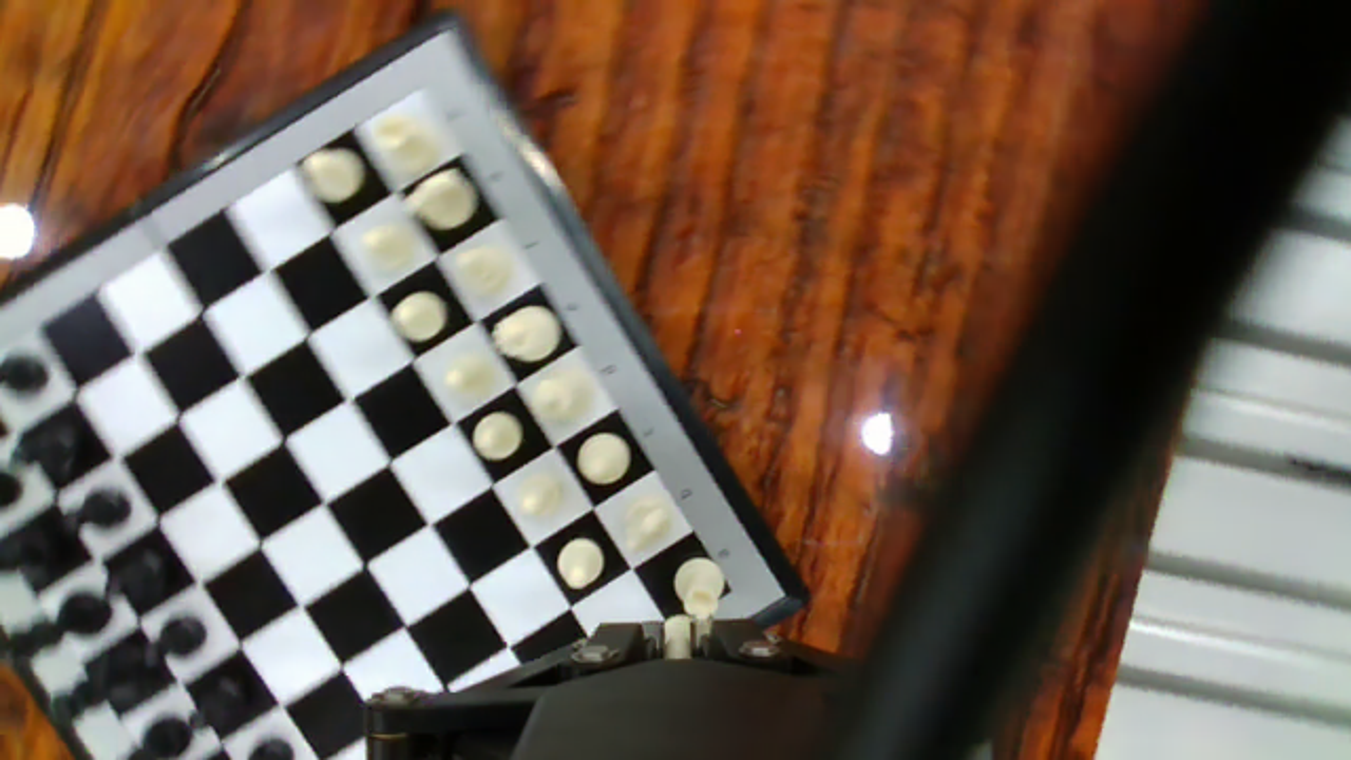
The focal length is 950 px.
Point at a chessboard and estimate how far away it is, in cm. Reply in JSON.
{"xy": [368, 473], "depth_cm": 29.3}
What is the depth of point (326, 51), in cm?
30.0
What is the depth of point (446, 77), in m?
0.286
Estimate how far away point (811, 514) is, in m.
0.313
